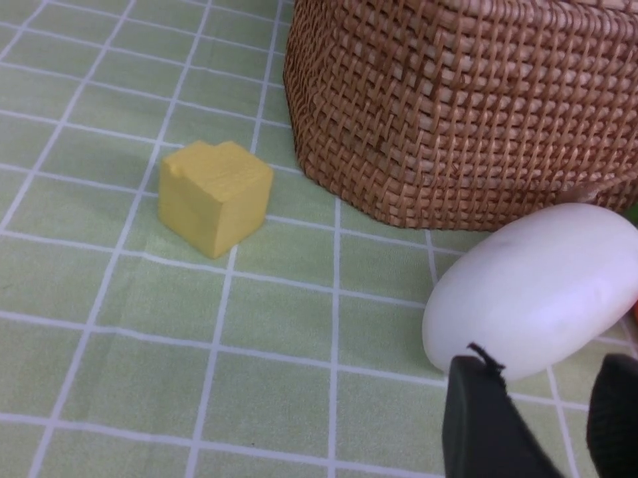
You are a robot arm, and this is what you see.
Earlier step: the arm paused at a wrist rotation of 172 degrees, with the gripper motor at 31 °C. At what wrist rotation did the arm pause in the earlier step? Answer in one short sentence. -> The arm paused at a wrist rotation of 172 degrees.
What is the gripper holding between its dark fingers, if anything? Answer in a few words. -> Nothing, the fingers look empty
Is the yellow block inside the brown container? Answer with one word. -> No
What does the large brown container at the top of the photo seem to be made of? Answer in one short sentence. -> It seems to be made of woven wicker or a similar material.
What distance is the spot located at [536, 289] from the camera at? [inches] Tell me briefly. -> Approximately 8.9 inches.
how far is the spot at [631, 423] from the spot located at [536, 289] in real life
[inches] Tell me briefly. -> Around 5.0 inches, point to point.
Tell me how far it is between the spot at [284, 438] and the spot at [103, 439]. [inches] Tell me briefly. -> ~2.4 inches
